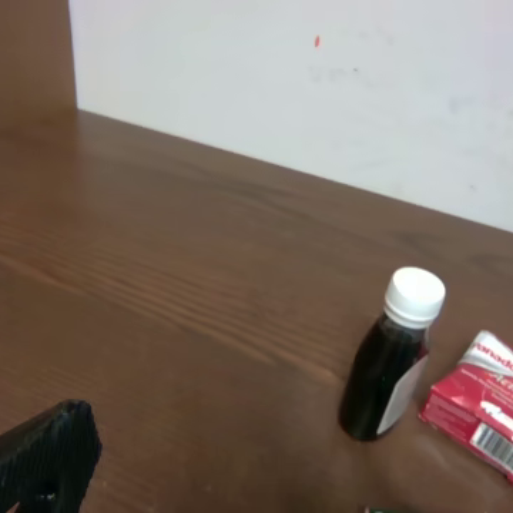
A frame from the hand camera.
<question>How far should I advance the hand so its fingertips are level with the red box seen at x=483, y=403? Report lengths in cm. Roughly is fine.</question>
<answer>15</answer>
<question>tcp to the white cap along the approach axis, how far
Report lengths in cm. Roughly is fine.</question>
<answer>14</answer>
<question>I need to center on the white cap. Shift left or right?</question>
<answer>right</answer>
<question>Which way should I jog the tool to line it up with the red box, left or right?</question>
<answer>right</answer>
